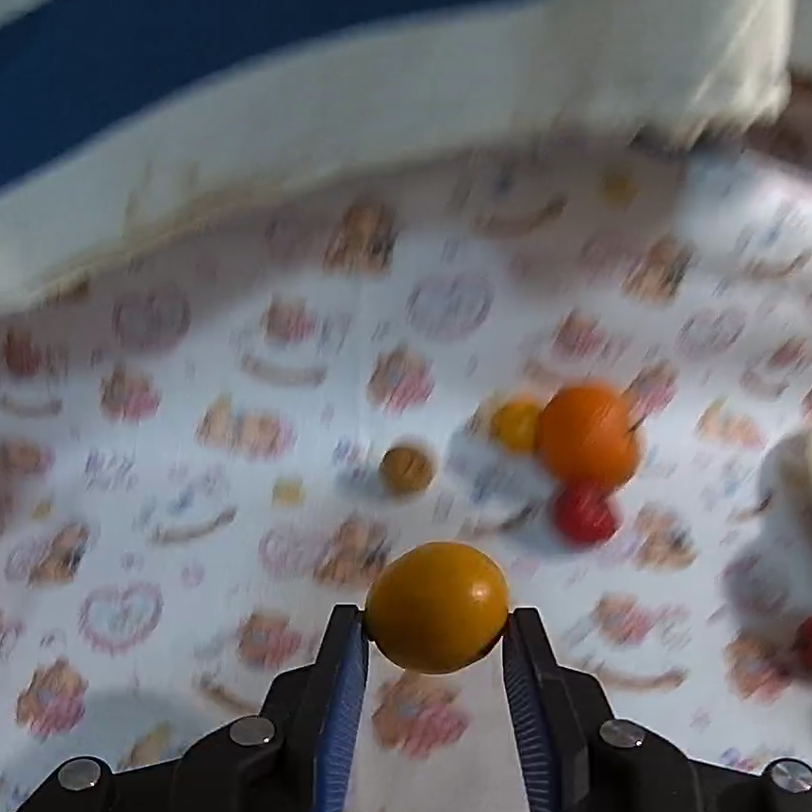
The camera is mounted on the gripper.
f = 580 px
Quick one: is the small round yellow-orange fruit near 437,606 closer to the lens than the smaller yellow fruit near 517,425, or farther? Closer
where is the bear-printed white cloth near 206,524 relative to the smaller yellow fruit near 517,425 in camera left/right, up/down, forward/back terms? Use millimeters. 136 mm to the left, 44 mm down, 29 mm back
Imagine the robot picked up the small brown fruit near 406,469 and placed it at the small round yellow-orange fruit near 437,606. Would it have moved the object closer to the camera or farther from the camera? Closer
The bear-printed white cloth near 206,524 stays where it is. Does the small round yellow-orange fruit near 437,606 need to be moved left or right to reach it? Left
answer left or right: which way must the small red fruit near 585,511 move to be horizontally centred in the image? Left
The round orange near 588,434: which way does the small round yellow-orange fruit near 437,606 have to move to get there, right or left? Right
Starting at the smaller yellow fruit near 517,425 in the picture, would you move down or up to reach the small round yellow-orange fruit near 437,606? Down
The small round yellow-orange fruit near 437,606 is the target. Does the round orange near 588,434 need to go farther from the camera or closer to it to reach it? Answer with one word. Closer
